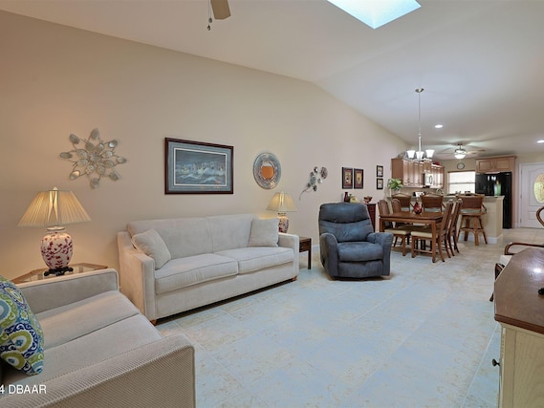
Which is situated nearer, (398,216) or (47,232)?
(47,232)

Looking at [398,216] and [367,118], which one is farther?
[367,118]

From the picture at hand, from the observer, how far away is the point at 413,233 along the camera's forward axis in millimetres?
4772

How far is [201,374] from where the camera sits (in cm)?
180

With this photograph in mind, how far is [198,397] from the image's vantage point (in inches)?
62.2

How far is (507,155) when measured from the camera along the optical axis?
8.42 meters

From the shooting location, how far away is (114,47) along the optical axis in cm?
303

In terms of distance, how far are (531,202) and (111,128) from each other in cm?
1100

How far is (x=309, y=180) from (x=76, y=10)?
3.91 meters

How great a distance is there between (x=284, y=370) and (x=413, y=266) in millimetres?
3200

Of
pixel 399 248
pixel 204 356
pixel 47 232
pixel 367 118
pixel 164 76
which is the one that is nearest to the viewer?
pixel 204 356

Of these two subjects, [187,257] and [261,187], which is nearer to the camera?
[187,257]

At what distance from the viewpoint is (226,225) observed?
3590 mm

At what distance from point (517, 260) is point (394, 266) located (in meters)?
2.61

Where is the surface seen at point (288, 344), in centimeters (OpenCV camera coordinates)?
(13, 109, 211)

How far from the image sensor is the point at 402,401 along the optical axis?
152cm

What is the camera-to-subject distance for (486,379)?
168 cm

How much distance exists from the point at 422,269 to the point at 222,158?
3.37m

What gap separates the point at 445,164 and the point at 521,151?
2.19 meters

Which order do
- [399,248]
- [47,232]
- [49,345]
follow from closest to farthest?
[49,345], [47,232], [399,248]

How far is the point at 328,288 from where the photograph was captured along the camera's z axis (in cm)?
332

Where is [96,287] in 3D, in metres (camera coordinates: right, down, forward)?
(-1.29, 0.61, 2.01)

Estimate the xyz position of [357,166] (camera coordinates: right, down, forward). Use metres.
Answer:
(1.99, -0.87, 6.31)
